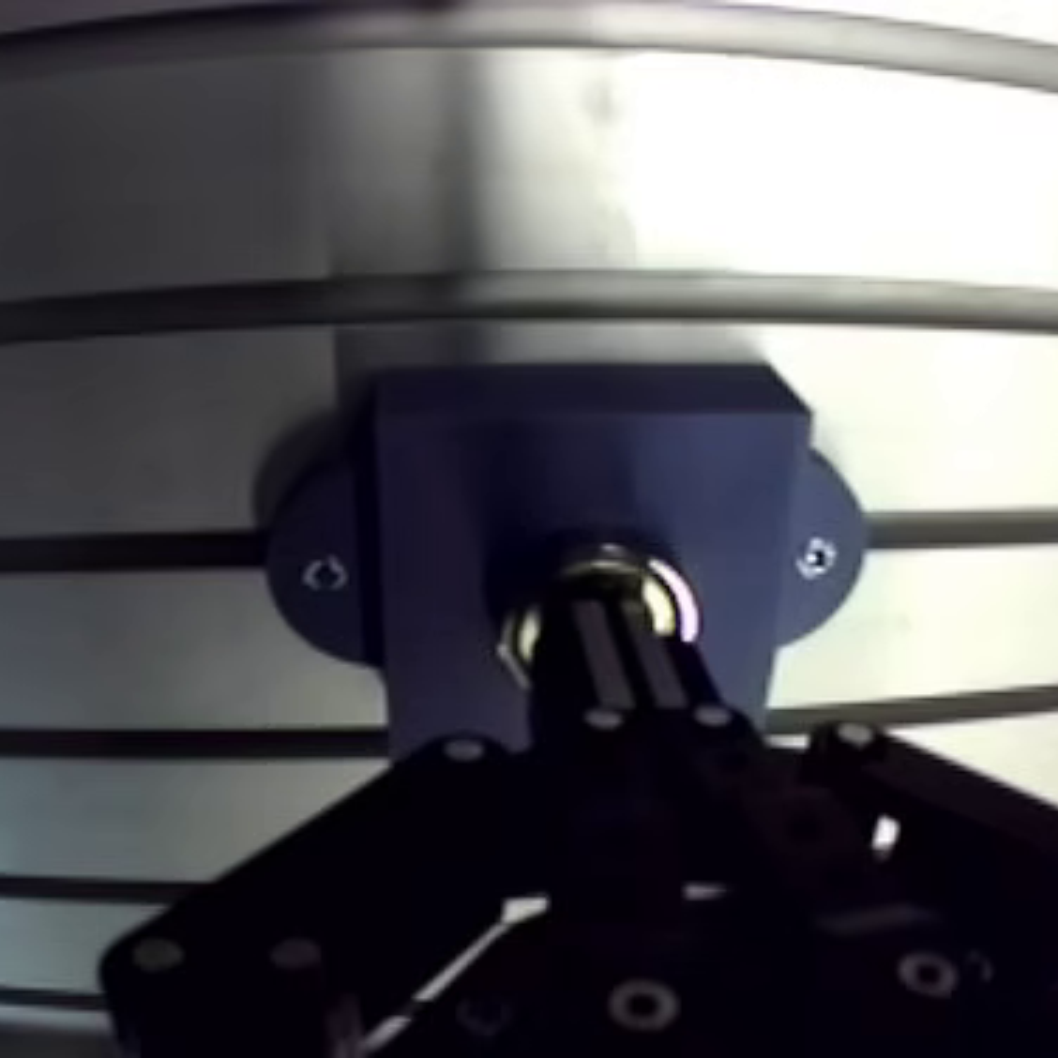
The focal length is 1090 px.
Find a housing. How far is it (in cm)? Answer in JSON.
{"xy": [468, 479], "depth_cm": 18.0}
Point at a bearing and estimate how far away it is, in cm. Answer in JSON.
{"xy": [665, 597], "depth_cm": 18.2}
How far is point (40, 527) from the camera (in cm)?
21.0
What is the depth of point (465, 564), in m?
0.188
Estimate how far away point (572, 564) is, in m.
0.181
